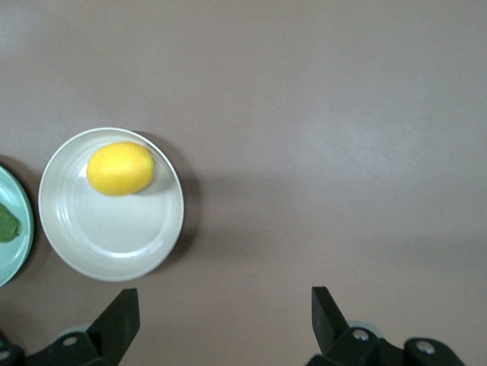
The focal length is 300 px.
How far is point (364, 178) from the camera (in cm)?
37.0
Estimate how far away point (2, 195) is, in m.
0.409
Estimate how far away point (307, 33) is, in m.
0.366
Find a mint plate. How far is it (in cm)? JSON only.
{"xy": [20, 238], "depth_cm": 41.1}
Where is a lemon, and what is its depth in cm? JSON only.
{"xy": [120, 168], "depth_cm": 33.4}
